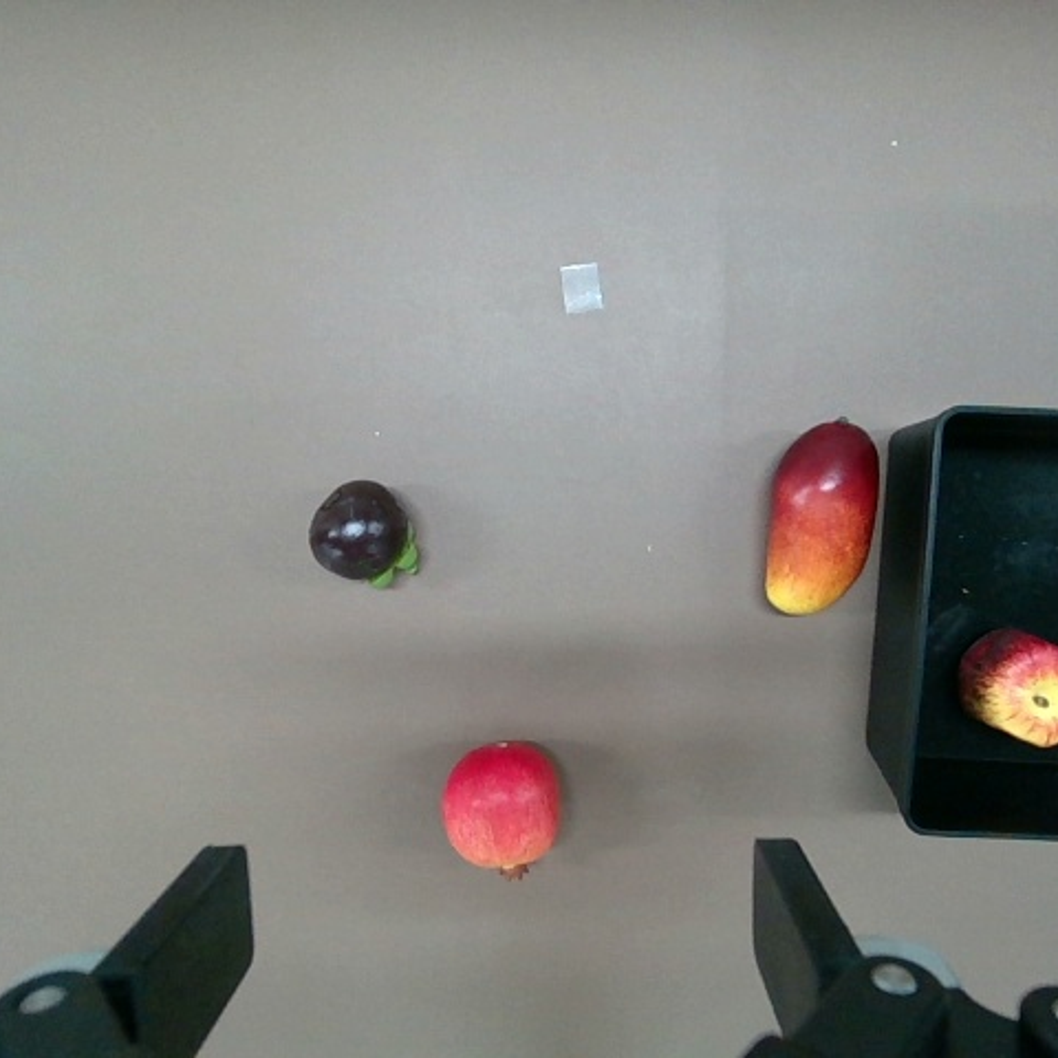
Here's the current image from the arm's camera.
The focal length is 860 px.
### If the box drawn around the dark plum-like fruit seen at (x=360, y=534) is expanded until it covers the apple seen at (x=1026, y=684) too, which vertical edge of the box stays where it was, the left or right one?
Left.

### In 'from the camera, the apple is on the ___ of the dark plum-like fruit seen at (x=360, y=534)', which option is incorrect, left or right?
Left.

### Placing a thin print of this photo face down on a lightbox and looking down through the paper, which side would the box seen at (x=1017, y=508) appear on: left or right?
Left.

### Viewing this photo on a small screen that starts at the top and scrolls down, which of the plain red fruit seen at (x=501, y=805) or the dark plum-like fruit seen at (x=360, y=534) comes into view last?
The plain red fruit.

